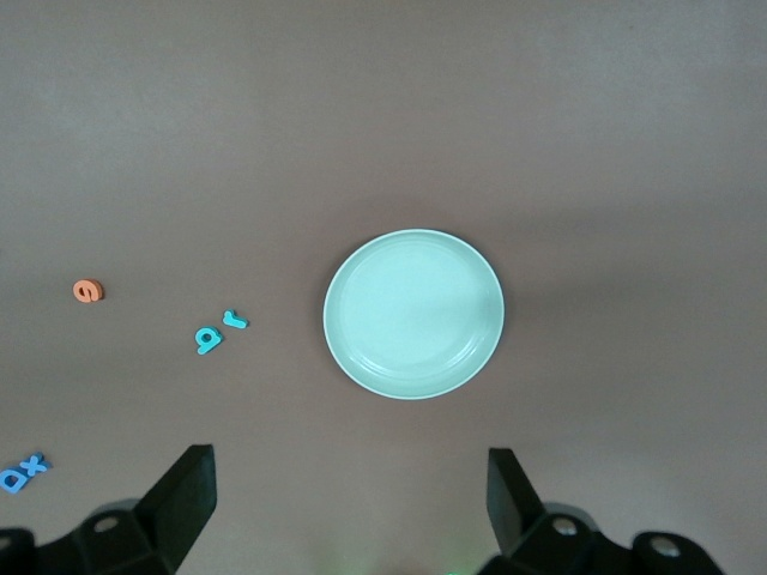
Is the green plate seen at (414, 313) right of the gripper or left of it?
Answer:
right
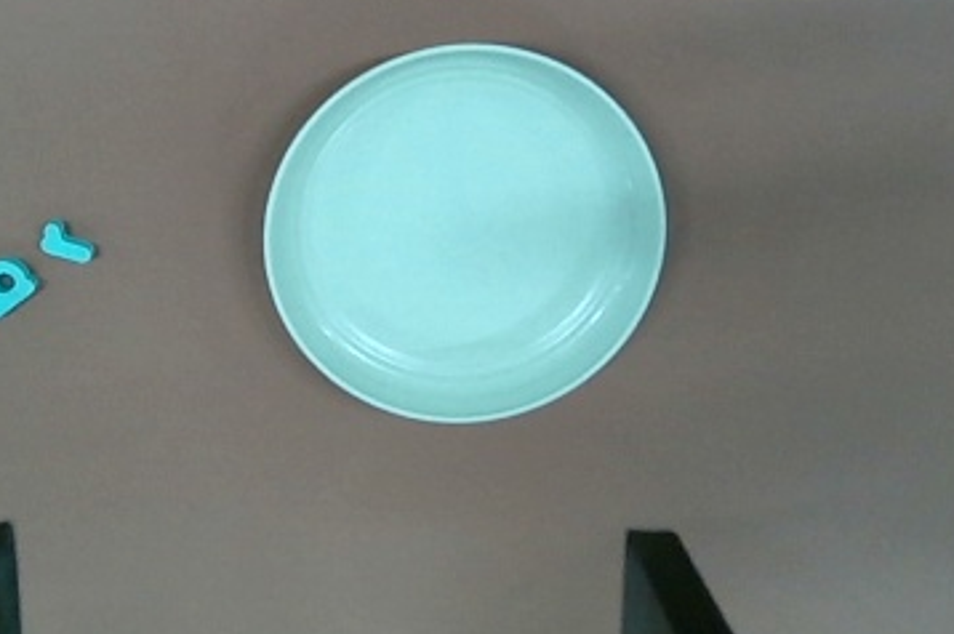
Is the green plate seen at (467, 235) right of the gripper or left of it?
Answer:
right
